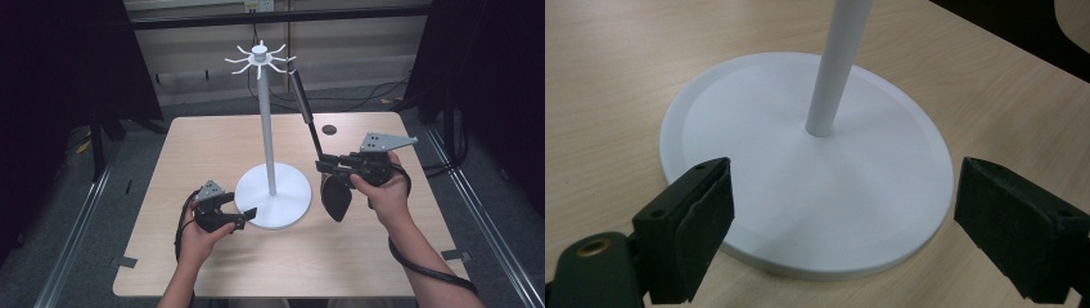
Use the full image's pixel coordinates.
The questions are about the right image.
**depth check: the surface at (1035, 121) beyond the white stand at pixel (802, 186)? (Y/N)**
Y

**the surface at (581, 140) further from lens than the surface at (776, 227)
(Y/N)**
Y

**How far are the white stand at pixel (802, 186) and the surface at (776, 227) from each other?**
~3.1 centimetres

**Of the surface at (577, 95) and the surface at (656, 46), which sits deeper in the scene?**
the surface at (656, 46)

